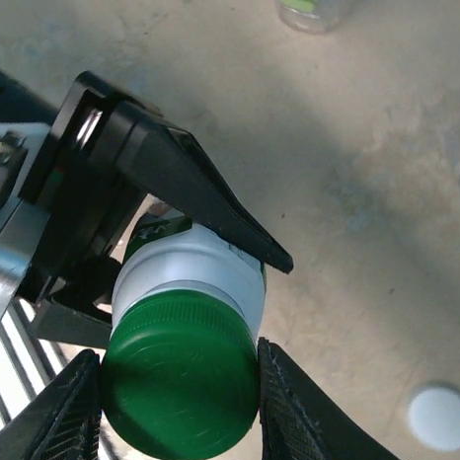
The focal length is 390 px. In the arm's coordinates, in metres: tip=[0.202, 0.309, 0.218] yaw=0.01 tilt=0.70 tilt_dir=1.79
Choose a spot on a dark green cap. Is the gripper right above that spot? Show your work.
Dark green cap: pixel (179, 380)
Where the gripper would land: (179, 366)
Error right in the picture ≈ 0.002 m
Error up in the picture ≈ -0.002 m
Picture right, in the arm's axes = (cos(yaw), sin(yaw)) = (cos(0.01), sin(0.01)) = (1.000, 0.010)
Picture up, in the arm's axes = (-sin(yaw), cos(yaw)) = (-0.010, 1.000)
Move = error right * picture right + error up * picture up = 0.002 * (1.000, 0.010) + (-0.002) * (-0.010, 1.000) = (0.002, -0.002) m
Target = tip + move = (0.202, 0.309) + (0.002, -0.002) = (0.204, 0.307) m
Distance to move = sqrt(0.002^2 + (-0.002)^2) = 0.003 m
Lined up (within 0.02 m)? 0.003 < 0.02, so yes
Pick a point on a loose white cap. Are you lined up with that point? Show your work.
Loose white cap: pixel (441, 417)
Where the gripper would land: (179, 366)
Error right in the picture ≈ 0.139 m
Error up in the picture ≈ -0.055 m
Picture right, in the arm's axes = (cos(yaw), sin(yaw)) = (cos(0.01), sin(0.01)) = (1.000, 0.010)
Picture up, in the arm's axes = (-sin(yaw), cos(yaw)) = (-0.010, 1.000)
Move = error right * picture right + error up * picture up = 0.139 * (1.000, 0.010) + (-0.055) * (-0.010, 1.000) = (0.140, -0.054) m
Target = tip + move = (0.202, 0.309) + (0.140, -0.054) = (0.342, 0.255) m
Distance to move = sqrt(0.140^2 + (-0.054)^2) = 0.150 m
Lined up (within 0.02 m)? 0.150 >= 0.02, so no
